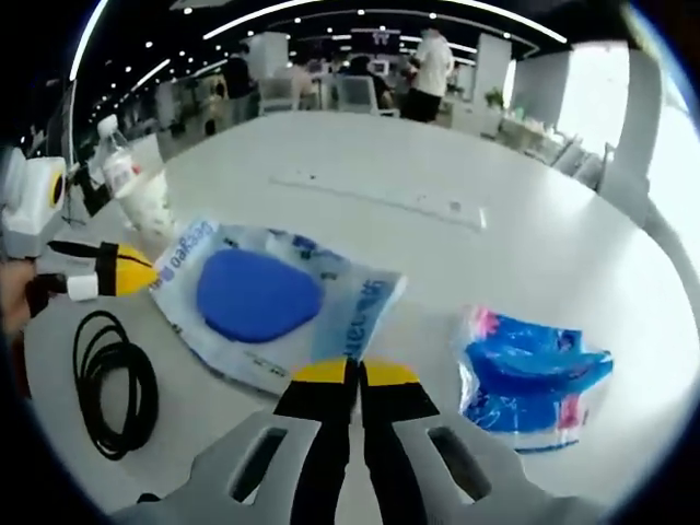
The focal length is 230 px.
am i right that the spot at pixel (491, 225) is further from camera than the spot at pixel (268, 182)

Nope

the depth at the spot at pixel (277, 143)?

Relative to the camera, the spot at pixel (277, 143) sits at a depth of 43.9 centimetres.

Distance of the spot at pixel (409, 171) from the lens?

In this image, the depth of the spot at pixel (409, 171) is roughly 33.9 centimetres.

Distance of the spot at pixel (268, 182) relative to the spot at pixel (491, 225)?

Taking depth into account, the spot at pixel (491, 225) and the spot at pixel (268, 182) are 30.3 centimetres apart.

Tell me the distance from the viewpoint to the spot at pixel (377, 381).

The camera sees the spot at pixel (377, 381) at a depth of 8.5 centimetres.

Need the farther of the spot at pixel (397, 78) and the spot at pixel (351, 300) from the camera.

Comparing the spot at pixel (397, 78) with the spot at pixel (351, 300), the object at greater depth is the spot at pixel (397, 78).

